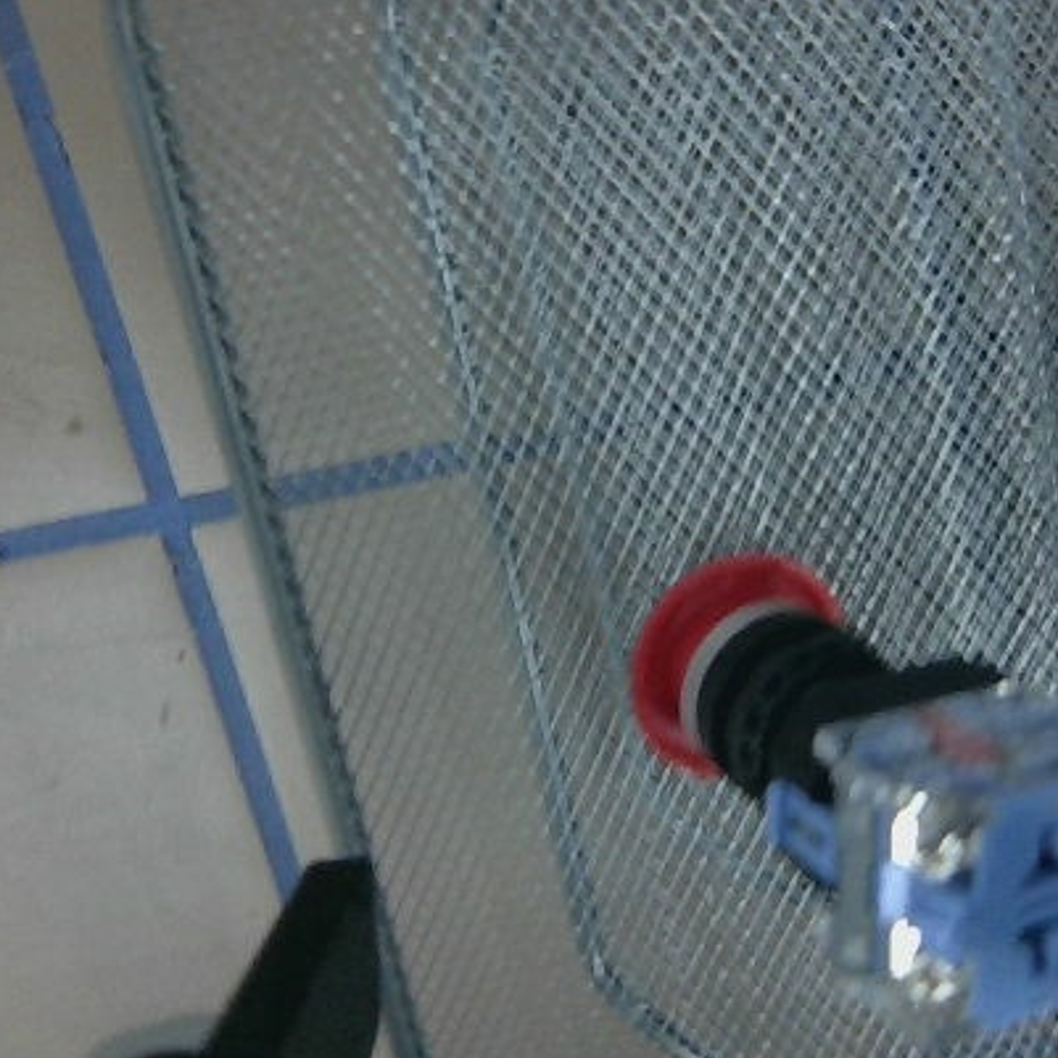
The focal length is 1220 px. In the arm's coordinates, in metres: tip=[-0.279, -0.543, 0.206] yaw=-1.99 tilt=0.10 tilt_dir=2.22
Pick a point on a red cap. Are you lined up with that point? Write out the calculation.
Red cap: pixel (729, 584)
Spot straight below the gripper: (728, 604)
Gap right in the picture ~ 0.001 m
Gap up in the picture ~ 0.001 m
Picture right, in the arm's axes = (cos(yaw), sin(yaw)) = (cos(-1.99), sin(-1.99)) = (-0.407, -0.913)
Picture up, in the arm's axes = (-sin(yaw), cos(yaw)) = (0.913, -0.407)
Move = gap right * picture right + gap up * picture up = 0.001 * (-0.407, -0.913) + 0.001 * (0.913, -0.407) = (0.001, -0.001) m
Target = tip + move = (-0.279, -0.543) + (0.001, -0.001) = (-0.278, -0.544) m
Distance to move = sqrt(0.001**2 + (-0.001)**2) = 0.001 m
Lined up (within 0.02 m)? 0.001 < 0.02, so yes
